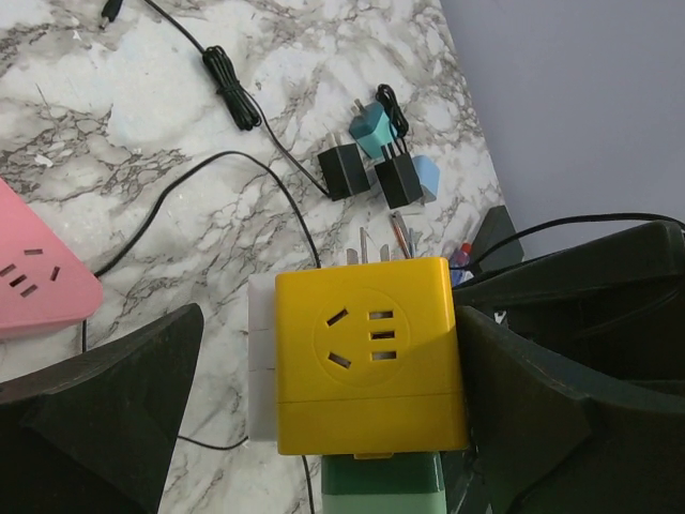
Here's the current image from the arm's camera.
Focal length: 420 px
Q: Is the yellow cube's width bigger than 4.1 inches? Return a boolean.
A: false
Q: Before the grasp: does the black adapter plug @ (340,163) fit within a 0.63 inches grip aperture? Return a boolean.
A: false
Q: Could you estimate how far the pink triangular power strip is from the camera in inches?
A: 8.0 inches
